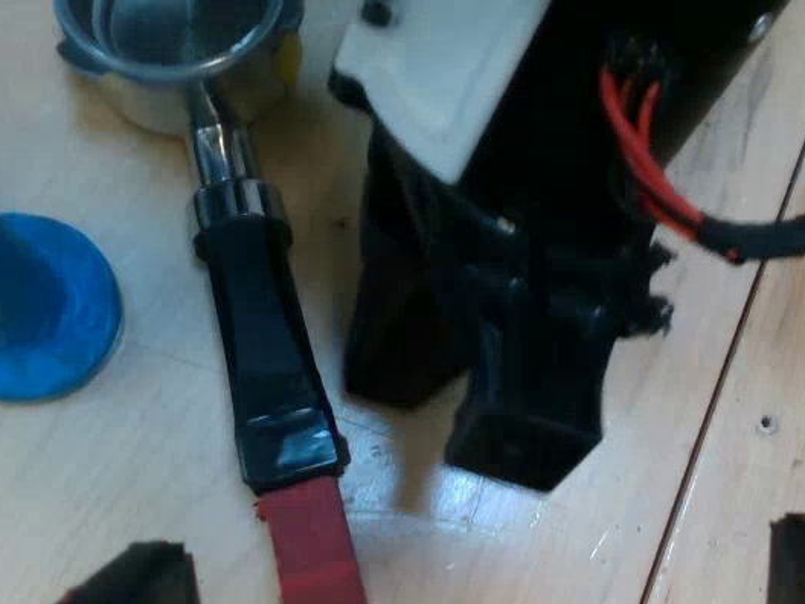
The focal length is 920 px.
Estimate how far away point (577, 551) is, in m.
0.266
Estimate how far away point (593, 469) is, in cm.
27.0
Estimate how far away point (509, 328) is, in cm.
15.1
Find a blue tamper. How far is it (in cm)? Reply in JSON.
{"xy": [26, 304], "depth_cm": 22.0}
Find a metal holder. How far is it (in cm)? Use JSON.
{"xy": [180, 46], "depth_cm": 24.6}
